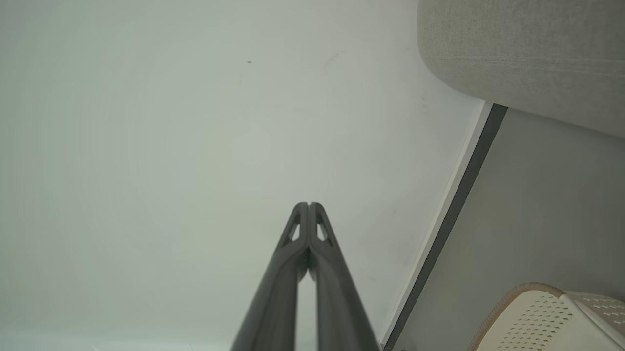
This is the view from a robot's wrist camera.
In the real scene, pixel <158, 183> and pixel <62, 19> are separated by 14.5 inches, point to point.
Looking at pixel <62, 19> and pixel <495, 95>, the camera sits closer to pixel <495, 95>.
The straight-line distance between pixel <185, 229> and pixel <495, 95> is 28.7 inches.
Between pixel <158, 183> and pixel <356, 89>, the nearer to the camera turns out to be pixel <356, 89>.
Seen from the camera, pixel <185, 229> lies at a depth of 26.2 inches.
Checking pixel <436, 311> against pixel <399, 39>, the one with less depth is pixel <399, 39>.
